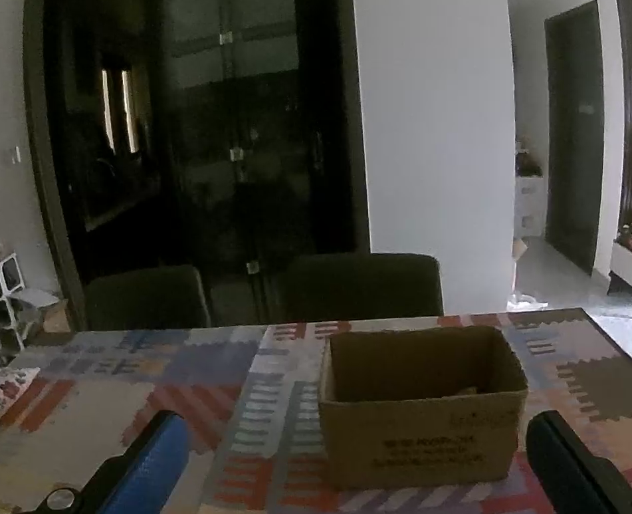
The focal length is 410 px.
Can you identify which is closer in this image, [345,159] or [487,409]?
[487,409]

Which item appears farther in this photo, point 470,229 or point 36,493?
point 470,229

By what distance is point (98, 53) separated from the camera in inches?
61.63

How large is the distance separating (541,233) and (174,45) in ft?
11.330

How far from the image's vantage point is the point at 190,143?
1663 mm

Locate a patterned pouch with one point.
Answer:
(0,395)

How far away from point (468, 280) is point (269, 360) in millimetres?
1144

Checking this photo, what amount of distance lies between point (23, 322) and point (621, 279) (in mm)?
3545

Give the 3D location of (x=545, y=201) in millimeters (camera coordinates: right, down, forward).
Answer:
(2121, -570, 3375)

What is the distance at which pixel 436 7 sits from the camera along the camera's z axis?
1290 millimetres

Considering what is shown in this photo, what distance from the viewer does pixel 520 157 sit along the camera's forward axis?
3.505 m

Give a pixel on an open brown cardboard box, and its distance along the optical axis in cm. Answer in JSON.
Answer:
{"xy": [422, 405], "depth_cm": 39.0}

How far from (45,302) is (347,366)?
1854 millimetres

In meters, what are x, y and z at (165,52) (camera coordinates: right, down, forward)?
(-0.666, -0.893, 1.531)

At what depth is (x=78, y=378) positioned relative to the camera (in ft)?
2.510

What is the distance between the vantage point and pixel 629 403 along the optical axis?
1.603 feet

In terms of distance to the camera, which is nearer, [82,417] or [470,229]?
[82,417]

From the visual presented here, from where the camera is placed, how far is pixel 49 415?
64.2 cm

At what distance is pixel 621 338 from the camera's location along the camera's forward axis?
5.910 ft
